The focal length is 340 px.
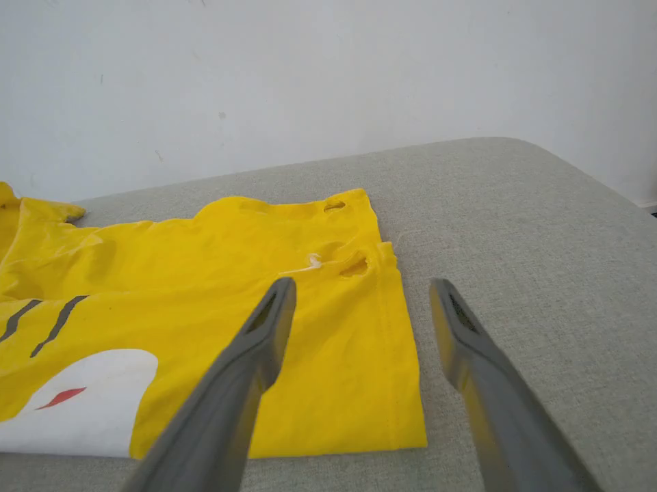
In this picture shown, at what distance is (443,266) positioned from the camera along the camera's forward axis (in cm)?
23.8

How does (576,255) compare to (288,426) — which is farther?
(576,255)

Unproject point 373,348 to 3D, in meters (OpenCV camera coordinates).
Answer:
(0.026, 0.059, 0.191)

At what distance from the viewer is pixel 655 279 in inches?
8.12

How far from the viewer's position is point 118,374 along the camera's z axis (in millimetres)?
199

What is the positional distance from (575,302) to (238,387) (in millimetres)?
217

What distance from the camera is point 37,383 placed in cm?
20.6

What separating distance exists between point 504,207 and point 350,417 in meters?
0.226

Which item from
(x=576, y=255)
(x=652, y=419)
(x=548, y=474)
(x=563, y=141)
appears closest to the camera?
(x=548, y=474)

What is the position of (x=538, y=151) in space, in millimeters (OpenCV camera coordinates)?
(272, -124, 409)

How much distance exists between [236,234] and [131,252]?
9.4 centimetres

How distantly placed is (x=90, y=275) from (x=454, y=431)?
276mm

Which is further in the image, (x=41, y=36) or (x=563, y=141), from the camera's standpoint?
(x=563, y=141)

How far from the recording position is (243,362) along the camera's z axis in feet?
0.258

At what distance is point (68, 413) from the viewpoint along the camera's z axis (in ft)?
0.581

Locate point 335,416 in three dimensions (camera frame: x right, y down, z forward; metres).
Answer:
(0.003, 0.085, 0.169)

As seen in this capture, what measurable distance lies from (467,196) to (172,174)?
0.516m

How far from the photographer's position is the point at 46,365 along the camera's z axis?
0.694 ft

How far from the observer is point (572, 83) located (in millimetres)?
542

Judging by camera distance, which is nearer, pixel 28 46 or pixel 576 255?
pixel 576 255

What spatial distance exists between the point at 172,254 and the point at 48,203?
0.176 metres

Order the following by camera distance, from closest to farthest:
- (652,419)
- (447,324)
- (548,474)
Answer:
1. (548,474)
2. (447,324)
3. (652,419)

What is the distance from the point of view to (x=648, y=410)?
14.9cm
